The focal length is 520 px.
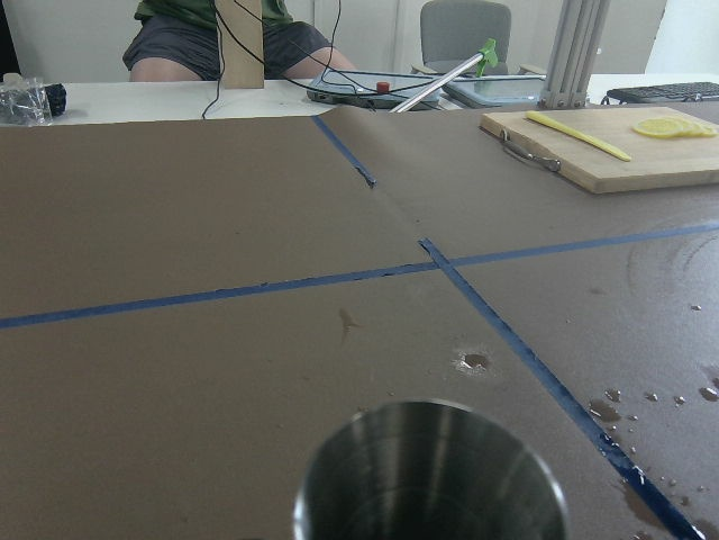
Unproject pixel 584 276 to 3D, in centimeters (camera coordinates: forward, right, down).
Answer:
(39.2, 16.9, 0.2)

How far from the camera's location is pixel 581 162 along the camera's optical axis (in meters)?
0.56

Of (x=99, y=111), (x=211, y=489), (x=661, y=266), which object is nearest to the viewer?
(x=211, y=489)

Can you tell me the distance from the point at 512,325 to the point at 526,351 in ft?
0.08

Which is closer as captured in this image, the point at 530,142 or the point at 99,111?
the point at 530,142

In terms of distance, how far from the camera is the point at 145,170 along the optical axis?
1.709 ft

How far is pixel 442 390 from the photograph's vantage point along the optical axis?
0.28 m

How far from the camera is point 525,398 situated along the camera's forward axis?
0.28 m

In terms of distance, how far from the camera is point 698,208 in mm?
512

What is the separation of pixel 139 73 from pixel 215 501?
134.6cm

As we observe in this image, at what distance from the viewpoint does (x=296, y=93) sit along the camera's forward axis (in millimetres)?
1220

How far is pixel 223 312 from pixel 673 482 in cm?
25.9

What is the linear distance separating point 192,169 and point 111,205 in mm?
102

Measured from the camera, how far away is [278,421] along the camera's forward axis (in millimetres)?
259

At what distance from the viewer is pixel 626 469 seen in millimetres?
245

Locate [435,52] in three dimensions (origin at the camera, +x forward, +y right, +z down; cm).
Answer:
(230.0, 33.2, -97.0)

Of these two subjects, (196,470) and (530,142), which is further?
(530,142)

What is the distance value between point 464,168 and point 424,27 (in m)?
1.92

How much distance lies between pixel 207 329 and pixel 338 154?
12.78 inches

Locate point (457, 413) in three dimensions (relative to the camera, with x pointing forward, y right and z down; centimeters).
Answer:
(19.3, 3.6, 5.2)

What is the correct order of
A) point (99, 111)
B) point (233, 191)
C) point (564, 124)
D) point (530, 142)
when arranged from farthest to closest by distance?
point (99, 111) > point (564, 124) > point (530, 142) > point (233, 191)

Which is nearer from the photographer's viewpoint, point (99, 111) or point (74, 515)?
point (74, 515)

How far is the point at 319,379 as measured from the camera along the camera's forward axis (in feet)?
0.94
